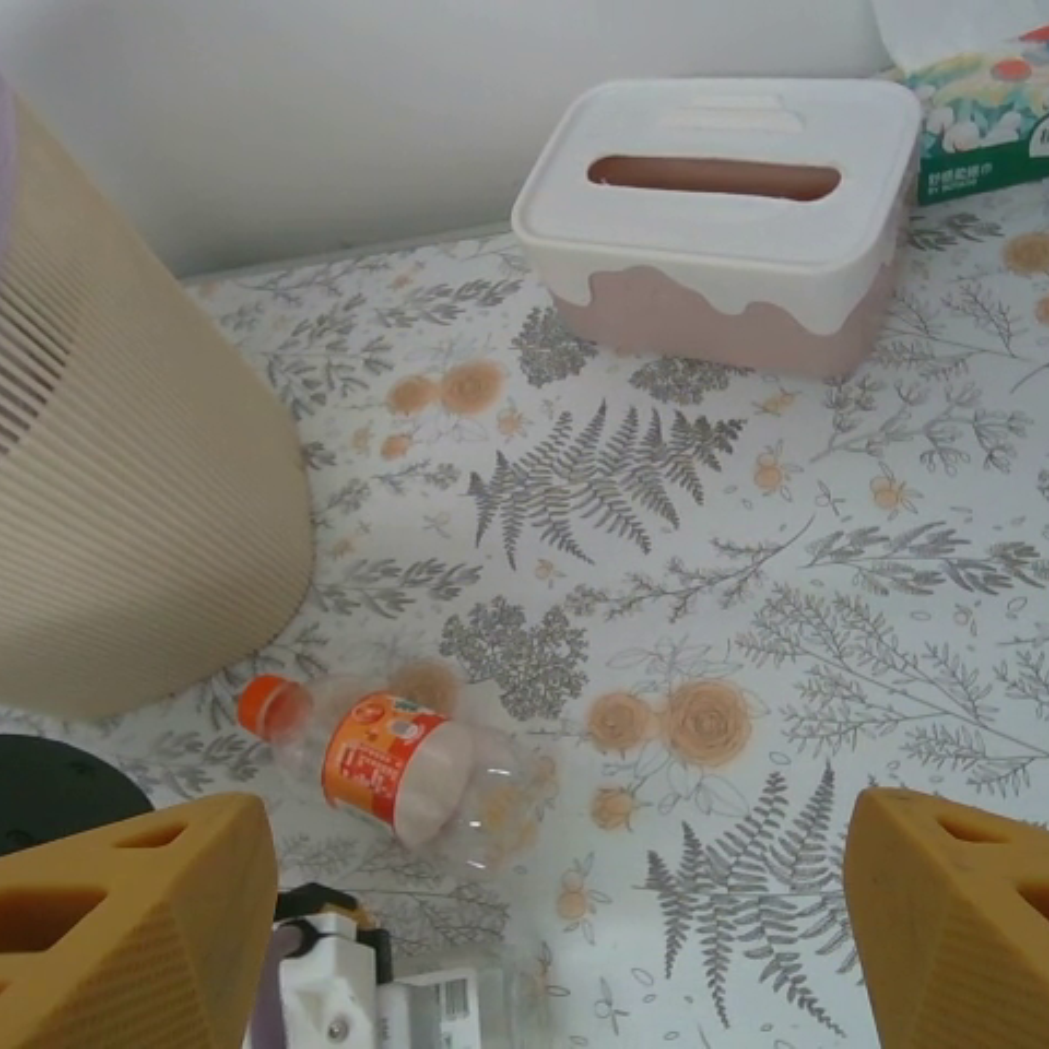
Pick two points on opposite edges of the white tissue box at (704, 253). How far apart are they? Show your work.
True size ≈ 14.4 cm
Edge pixels: (690, 356), (729, 79)
Size in pixels = √((729 − 690)² + (356 − 79)²) = 280 px
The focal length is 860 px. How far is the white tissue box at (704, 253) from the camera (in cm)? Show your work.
Depth = focal length × true size / size in pixels = 860 × 14.4 / 280 = 44.2 cm
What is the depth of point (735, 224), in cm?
40.9
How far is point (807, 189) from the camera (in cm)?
41.2
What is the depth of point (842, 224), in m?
0.388
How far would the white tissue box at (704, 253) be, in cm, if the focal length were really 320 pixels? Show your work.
Depth = focal length × true size / size in pixels = 320 × 14.4 / 280 = 16.5 cm
